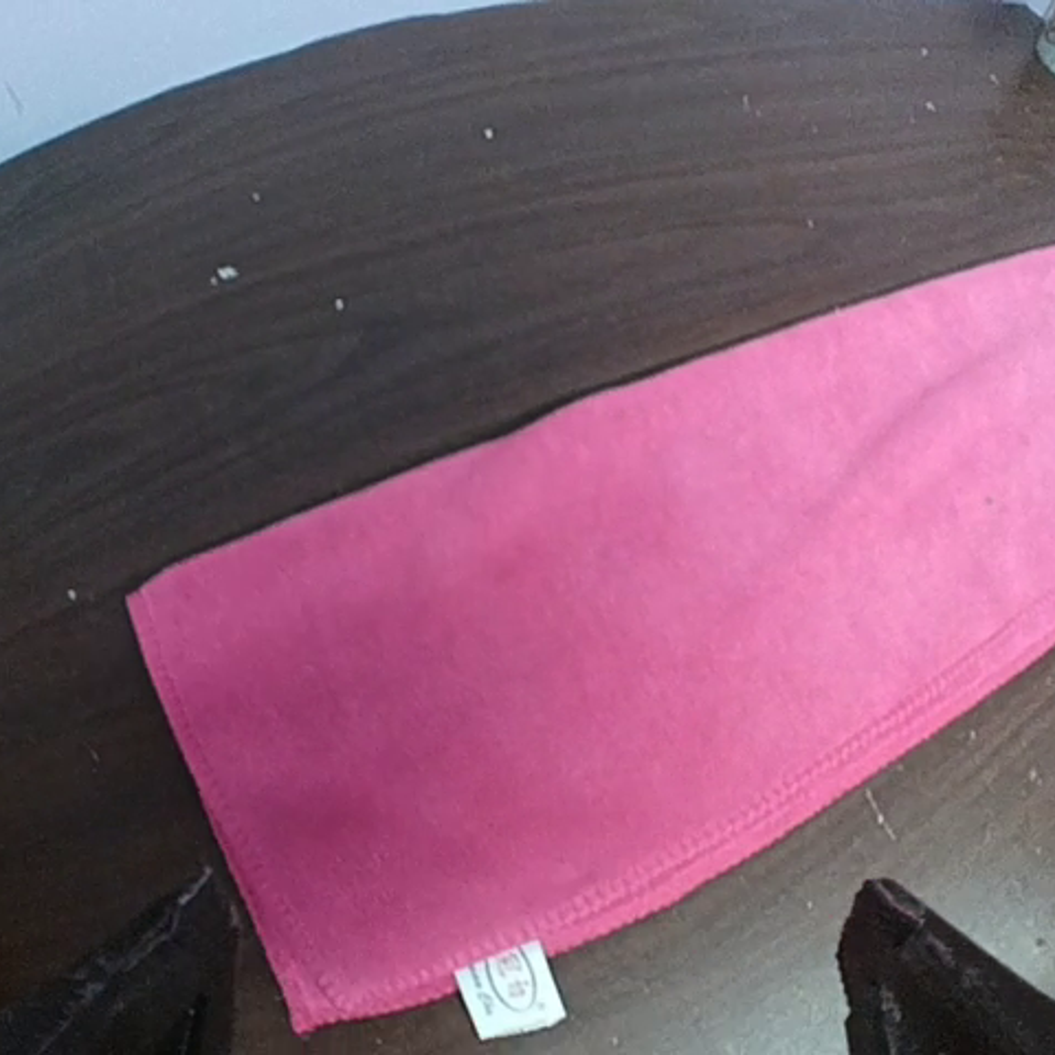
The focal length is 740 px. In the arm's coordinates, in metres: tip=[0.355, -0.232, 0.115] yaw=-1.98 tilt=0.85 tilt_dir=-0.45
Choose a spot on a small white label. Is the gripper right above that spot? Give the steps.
Small white label: at (508, 987)
Going straight down, the gripper lands at: (521, 900)
Gap right in the image: about -0.003 m
Gap up in the image: about -0.025 m
Image right, in the arm's axes = (cos(yaw), sin(yaw)) = (cos(-1.98), sin(-1.98)) = (-0.398, -0.917)
Image up, in the arm's axes = (-sin(yaw), cos(yaw)) = (0.917, -0.398)
Move = gap right * image right + gap up * image up = -0.003 * (-0.398, -0.917) + (-0.025) * (0.917, -0.398) = (-0.022, 0.013) m
Target = tip + move = (0.355, -0.232) + (-0.022, 0.013) = (0.333, -0.219) m
Length of the move = sqrt((-0.022)^2 + 0.013^2) = 0.026 m
Lined up (within 0.02 m)? 0.026 >= 0.02, so no
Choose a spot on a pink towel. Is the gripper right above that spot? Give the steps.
Pink towel: at (500, 697)
Going straight down, the gripper lands at: (521, 900)
Gap right in the image: about -0.006 m
Gap up in the image: about 0.057 m
Image right, in the arm's axes = (cos(yaw), sin(yaw)) = (cos(-1.98), sin(-1.98)) = (-0.398, -0.917)
Image up, in the arm's axes = (-sin(yaw), cos(yaw)) = (0.917, -0.398)
Move = gap right * image right + gap up * image up = -0.006 * (-0.398, -0.917) + 0.057 * (0.917, -0.398) = (0.055, -0.017) m
Target = tip + move = (0.355, -0.232) + (0.055, -0.017) = (0.410, -0.249) m
Length of the move = sqrt(0.055^2 + (-0.017)^2) = 0.058 m
Lined up (within 0.02 m)? 0.058 >= 0.02, so no
